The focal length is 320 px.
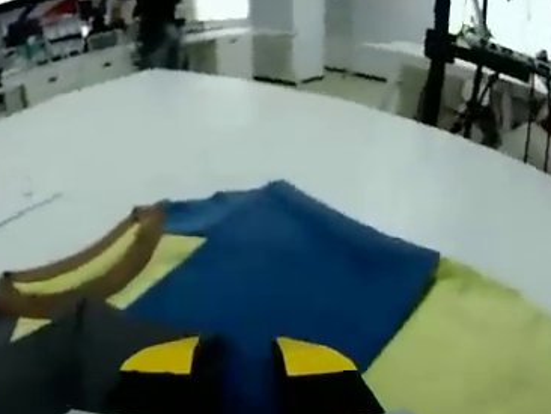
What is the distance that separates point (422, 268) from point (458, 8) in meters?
4.64

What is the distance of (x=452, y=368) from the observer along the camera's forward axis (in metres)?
0.13

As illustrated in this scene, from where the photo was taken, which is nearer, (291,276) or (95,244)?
(291,276)

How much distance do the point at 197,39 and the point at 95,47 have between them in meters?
2.24

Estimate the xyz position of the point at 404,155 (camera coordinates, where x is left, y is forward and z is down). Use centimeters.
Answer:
(-14.9, 34.5, -5.8)

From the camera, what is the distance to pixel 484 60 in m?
0.42

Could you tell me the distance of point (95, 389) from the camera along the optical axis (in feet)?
0.37

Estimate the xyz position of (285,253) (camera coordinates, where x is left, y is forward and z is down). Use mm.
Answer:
(-6, 201, 29)

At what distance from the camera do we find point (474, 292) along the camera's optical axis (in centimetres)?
17.5

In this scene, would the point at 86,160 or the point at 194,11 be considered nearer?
the point at 86,160

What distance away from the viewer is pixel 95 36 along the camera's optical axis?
3300mm

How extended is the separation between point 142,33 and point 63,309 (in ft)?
7.38

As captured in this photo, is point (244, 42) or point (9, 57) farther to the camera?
point (9, 57)

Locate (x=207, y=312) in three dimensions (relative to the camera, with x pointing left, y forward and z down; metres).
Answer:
(0.036, 0.161, 0.056)

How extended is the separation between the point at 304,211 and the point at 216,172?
0.11m

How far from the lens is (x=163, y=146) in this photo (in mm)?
360

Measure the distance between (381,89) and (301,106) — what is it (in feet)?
12.58

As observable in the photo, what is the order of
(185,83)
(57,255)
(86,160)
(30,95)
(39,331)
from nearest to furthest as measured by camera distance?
1. (39,331)
2. (57,255)
3. (86,160)
4. (185,83)
5. (30,95)

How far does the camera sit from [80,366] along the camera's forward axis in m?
0.12

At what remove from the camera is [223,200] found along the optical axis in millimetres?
255

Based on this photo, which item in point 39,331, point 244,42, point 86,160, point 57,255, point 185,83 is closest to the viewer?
point 39,331

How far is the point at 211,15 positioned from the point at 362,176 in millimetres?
5683

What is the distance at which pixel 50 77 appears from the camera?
158.5 centimetres
